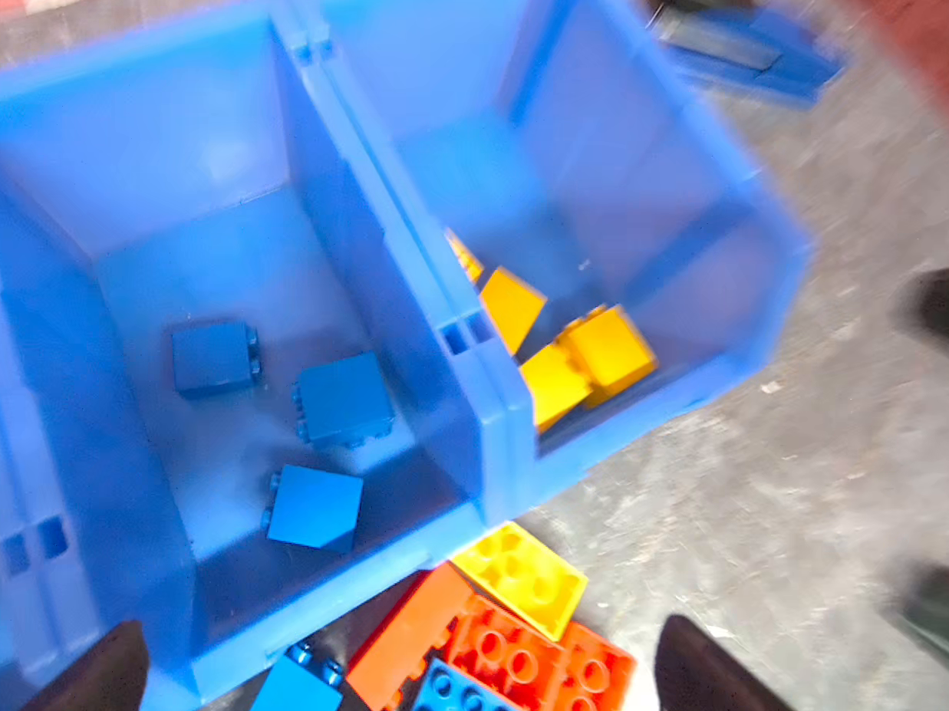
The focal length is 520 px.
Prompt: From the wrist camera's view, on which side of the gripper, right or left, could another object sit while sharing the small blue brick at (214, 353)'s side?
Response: left

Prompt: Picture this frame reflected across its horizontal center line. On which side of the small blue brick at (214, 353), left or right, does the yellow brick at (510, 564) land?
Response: right

